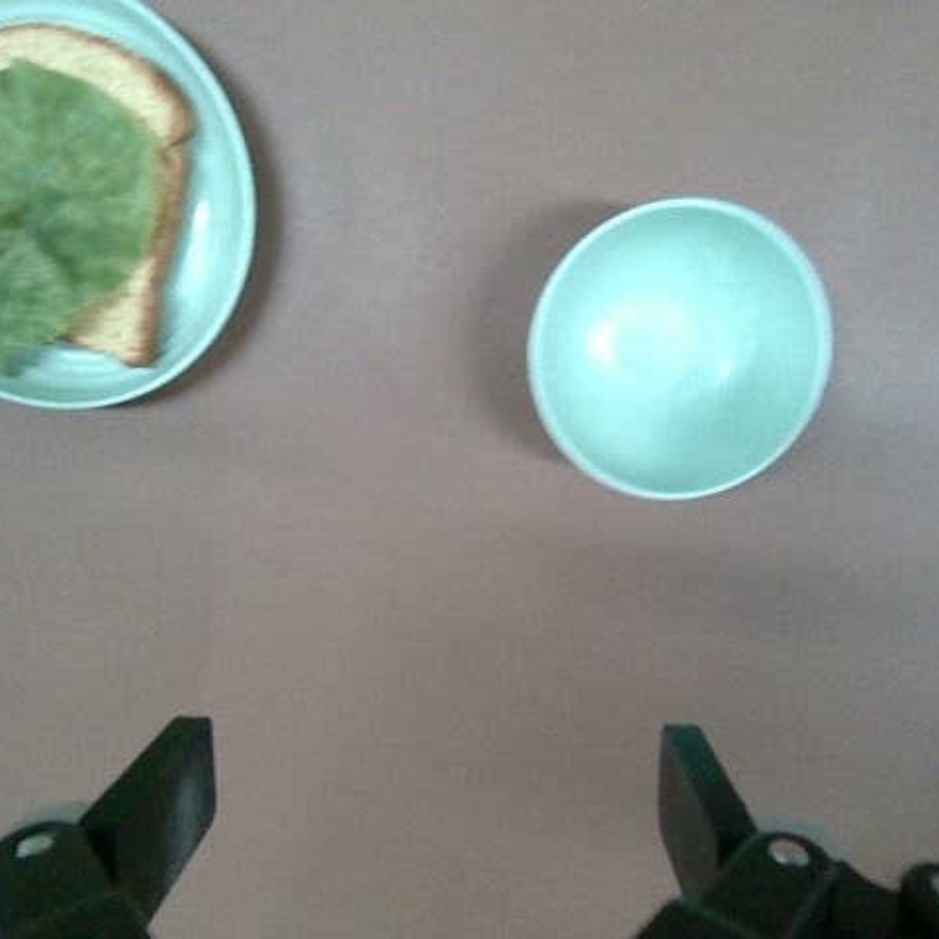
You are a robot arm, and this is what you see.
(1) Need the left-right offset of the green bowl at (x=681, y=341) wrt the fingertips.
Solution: About 4.3 inches right, I think.
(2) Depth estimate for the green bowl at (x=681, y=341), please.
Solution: 15.1 inches or so.
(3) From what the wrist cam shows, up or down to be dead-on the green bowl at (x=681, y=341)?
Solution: Shift up, then it points at the green bowl at (x=681, y=341).
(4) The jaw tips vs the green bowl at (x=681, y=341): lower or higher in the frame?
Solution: The jaw tips are lower in the frame.
